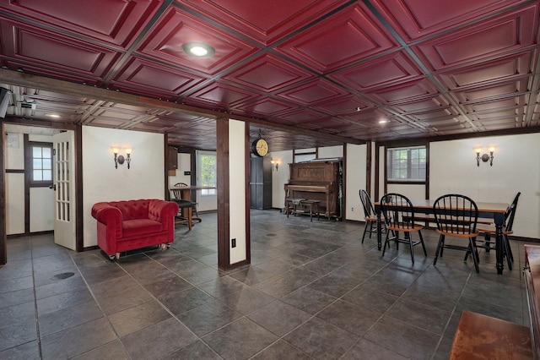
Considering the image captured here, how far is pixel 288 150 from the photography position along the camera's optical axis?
1005 cm

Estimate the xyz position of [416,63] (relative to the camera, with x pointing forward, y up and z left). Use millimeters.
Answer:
(2281, 1018, -1285)

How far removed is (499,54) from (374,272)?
2810 millimetres

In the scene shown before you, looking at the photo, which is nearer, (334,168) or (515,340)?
(515,340)

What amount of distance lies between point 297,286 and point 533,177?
18.6 feet

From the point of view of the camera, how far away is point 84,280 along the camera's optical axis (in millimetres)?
3432

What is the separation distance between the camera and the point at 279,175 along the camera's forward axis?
33.9 ft

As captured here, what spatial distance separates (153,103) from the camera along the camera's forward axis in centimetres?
312

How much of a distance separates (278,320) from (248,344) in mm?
426

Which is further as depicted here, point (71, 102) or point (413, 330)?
point (71, 102)

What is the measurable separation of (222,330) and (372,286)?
6.23ft

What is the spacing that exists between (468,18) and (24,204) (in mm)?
8131

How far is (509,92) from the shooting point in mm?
3062

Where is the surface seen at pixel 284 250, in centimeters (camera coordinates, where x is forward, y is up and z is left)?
(476, -129, -27)

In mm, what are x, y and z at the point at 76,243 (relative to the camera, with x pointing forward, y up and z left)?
(4730, -1159, 3525)

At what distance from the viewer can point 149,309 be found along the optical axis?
2664 millimetres

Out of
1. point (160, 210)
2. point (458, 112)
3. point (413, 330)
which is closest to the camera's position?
point (413, 330)

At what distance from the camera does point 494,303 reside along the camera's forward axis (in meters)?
2.74

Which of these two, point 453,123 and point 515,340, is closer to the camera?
point 515,340

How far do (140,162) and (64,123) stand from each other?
1435mm

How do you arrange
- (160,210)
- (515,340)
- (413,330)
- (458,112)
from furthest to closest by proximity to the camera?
(160,210), (458,112), (413,330), (515,340)

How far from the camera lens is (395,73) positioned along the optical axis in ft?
8.21

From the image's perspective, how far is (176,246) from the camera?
510 centimetres
